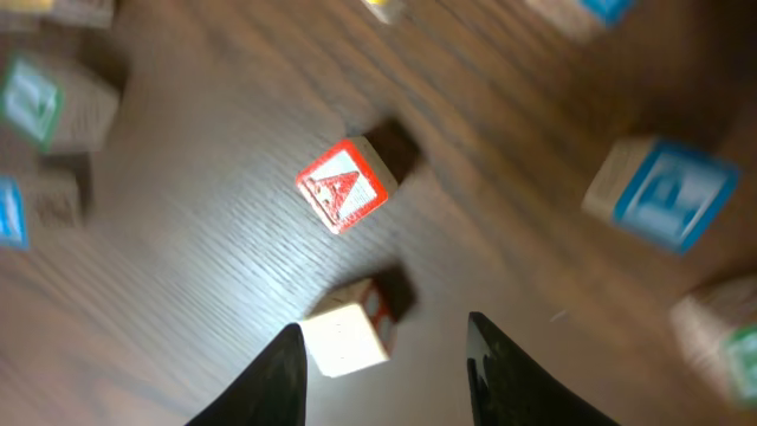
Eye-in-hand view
**Suppose something hits the block at (660, 189) on the side next to the cube at (348, 327). Does the block at (660, 189) move right or left in the image?**
Right.

**If the image were flipped left-to-right, on which side of the cube at (348, 327) would the block at (660, 189) be, left or right?**
Left.

